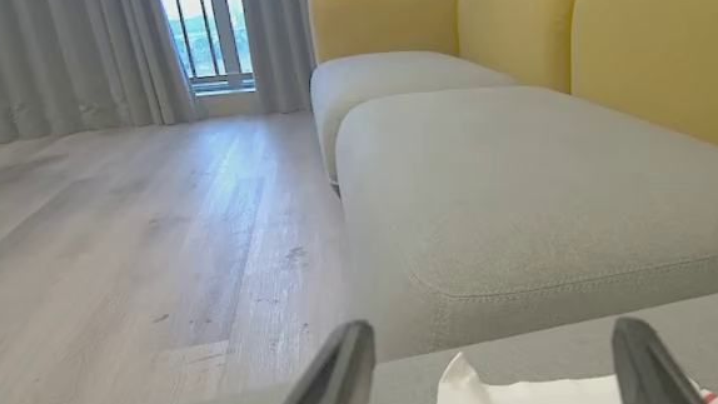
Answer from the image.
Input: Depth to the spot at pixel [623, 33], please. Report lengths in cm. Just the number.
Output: 126
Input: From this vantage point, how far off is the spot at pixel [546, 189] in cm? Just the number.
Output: 68
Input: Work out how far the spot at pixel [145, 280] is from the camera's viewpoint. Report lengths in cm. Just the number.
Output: 153
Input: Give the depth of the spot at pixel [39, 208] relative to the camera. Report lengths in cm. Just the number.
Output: 226
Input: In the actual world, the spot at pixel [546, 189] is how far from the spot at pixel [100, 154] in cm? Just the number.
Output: 262
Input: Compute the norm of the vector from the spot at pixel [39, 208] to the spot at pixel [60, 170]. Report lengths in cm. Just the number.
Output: 52
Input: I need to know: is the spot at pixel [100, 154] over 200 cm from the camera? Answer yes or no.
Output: yes
